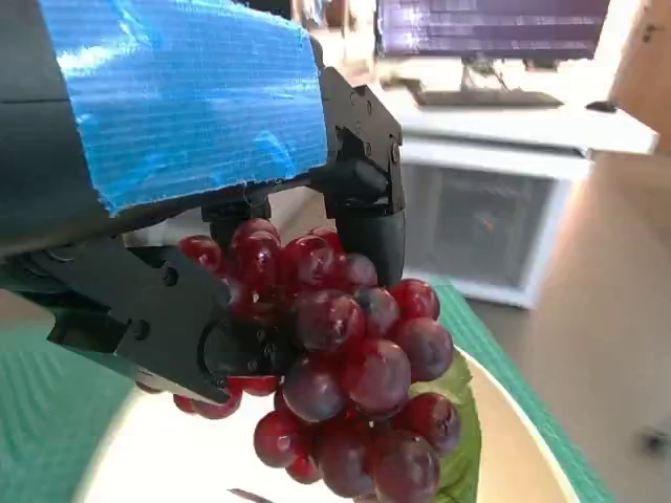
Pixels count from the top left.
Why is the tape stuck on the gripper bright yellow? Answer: It isn't yellow; the tape is blue.
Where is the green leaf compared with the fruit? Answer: The leaf is on the plate, partly underneath the bunch of grapes.
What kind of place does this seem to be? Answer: An indoor room with a desk and monitor.
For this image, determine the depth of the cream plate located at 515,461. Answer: approximately 8.7 in
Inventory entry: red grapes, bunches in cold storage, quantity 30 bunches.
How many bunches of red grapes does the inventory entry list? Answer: 30 bunches
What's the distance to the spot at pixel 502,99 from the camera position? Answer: approximately 44.6 in
